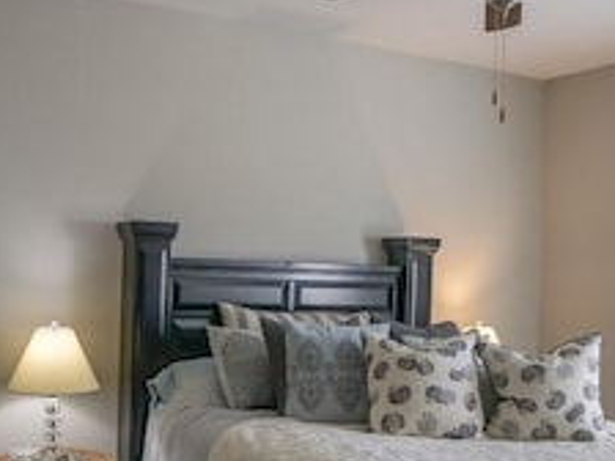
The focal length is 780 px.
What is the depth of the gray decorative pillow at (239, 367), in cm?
336.1
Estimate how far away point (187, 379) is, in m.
3.428
